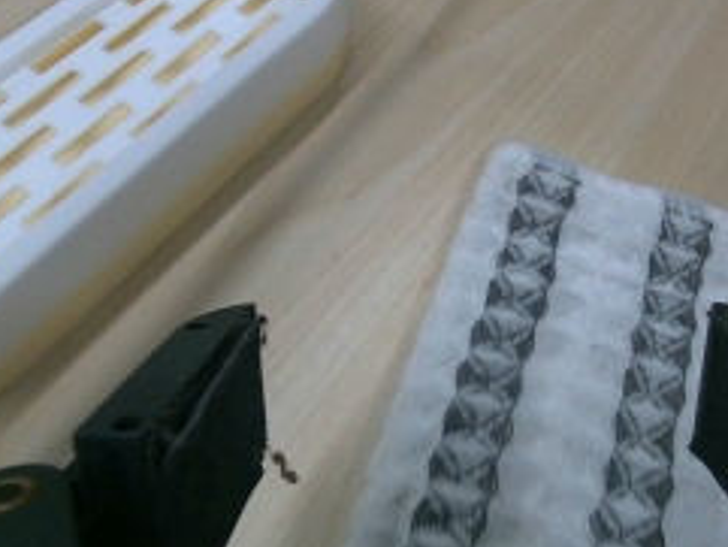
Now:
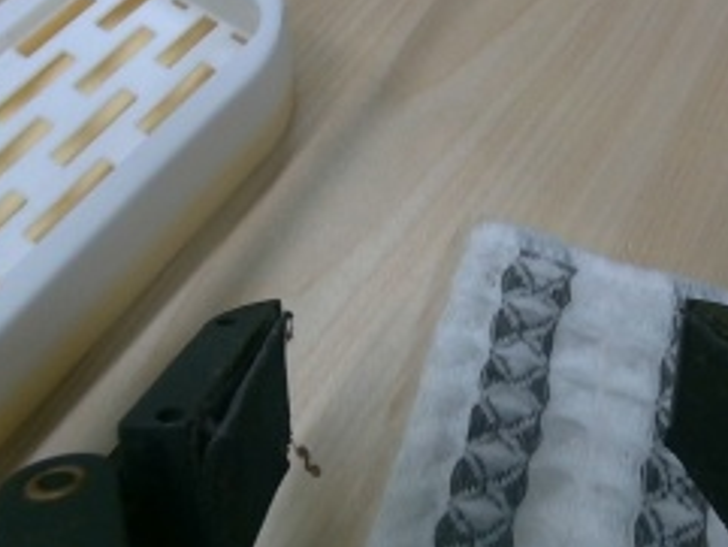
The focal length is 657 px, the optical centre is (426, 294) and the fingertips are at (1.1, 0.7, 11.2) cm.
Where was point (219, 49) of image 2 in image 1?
[286, 3]
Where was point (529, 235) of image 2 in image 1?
[541, 154]
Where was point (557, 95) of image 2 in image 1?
[571, 54]
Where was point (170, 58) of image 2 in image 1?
[249, 9]
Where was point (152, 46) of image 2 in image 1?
[235, 0]
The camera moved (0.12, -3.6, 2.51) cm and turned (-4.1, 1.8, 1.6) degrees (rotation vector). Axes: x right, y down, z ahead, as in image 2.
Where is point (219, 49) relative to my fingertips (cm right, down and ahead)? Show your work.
In image 1: (286, 3)
Lens distortion: small
With the camera's turn undone = (286, 3) rotated by (4.1, -1.8, -1.6) degrees = (250, -53)
Shift in y = -53 − 49 = -102 px
Pixels from centre = -53 − 294 = -347 px
Depth = (focal length × move down − pixels from centre × move ahead) / shift = (657 × (-3.6) − (-347) × 2.51) / (-102) = (-2365.2 − (-870.97)) / (-102) = -1494.23 / (-102) = 14.6 cm
Right of the camera = (x − centre x) × depth / focal length = (219 − 426) × 14.6 / 657 = -4.6 cm
Down from the camera = (y − centre y) × depth / focal length = (49 − 294) × 14.6 / 657 = -5.4 cm
Offset = (right, down, depth) − fingertips = (-4.6, -5.4, 14.6) − (1.1, 0.7, 11.2) = (-5.7, -6.1, 3.4) cm
Between the fingers? no
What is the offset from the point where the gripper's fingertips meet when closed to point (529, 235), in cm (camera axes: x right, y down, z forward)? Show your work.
In image 1: (541, 154)
Lens distortion: small
With the camera's turn undone = (541, 154) rotated by (4.1, -1.8, -1.6) degrees = (517, 102)
Shift in y = 102 − 235 = -133 px
Pixels from centre = 102 − 294 = -192 px
Depth = (focal length × move down − pixels from centre × move ahead) / shift = (657 × (-3.6) − (-192) × 2.51) / (-133) = (-2365.2 − (-481.92)) / (-133) = -1883.28 / (-133) = 14.2 cm
Right of the camera = (x − centre x) × depth / focal length = (529 − 426) × 14.2 / 657 = 2.2 cm
Down from the camera = (y − centre y) × depth / focal length = (235 − 294) × 14.2 / 657 = -1.3 cm
Offset = (right, down, depth) − fingertips = (2.2, -1.3, 14.2) − (1.1, 0.7, 11.2) = (1.1, -2.0, 3.0) cm
Between the fingers? no
